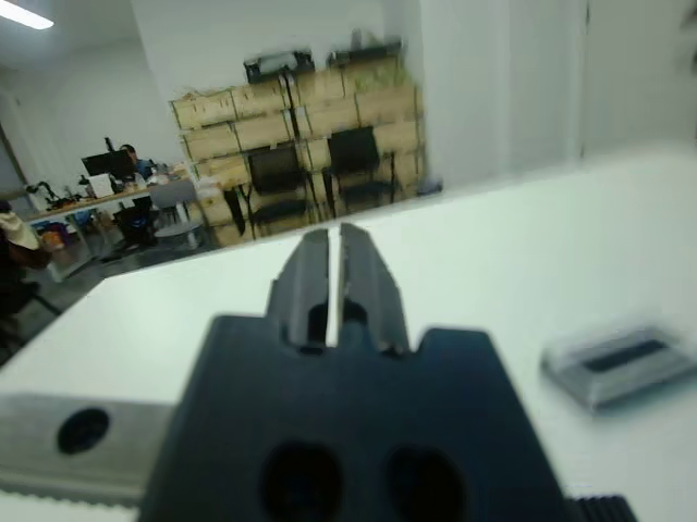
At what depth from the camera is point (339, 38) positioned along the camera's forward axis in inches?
128.78

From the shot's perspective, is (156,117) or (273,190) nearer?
(273,190)

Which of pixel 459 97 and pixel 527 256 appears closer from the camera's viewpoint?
pixel 527 256

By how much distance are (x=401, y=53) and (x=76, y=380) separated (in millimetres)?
3575

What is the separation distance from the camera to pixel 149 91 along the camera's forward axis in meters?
3.53

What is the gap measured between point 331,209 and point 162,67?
2.22 meters

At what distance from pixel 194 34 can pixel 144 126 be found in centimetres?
119.2

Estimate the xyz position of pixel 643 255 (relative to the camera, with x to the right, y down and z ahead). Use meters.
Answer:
(0.409, -0.011, 0.415)

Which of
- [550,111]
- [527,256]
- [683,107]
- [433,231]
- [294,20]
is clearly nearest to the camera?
[527,256]

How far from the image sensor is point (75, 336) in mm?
493

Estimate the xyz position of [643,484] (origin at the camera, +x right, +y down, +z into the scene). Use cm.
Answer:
(18.9, 13.5, 18.4)

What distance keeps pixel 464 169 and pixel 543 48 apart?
104.7 cm

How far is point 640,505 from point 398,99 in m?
3.44

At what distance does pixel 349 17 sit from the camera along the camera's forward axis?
322.3 cm

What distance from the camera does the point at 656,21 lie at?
1744 mm

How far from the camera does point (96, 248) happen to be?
3280mm

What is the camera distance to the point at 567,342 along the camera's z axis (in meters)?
0.30

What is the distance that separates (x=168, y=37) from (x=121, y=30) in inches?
29.24

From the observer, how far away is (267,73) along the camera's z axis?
298.4cm

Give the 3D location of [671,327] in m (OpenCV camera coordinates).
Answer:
(0.319, 0.061, 0.292)

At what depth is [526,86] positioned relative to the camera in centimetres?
259.1

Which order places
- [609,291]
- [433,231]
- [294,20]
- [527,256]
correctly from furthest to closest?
[294,20] > [433,231] > [527,256] > [609,291]

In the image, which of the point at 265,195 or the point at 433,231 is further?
the point at 265,195
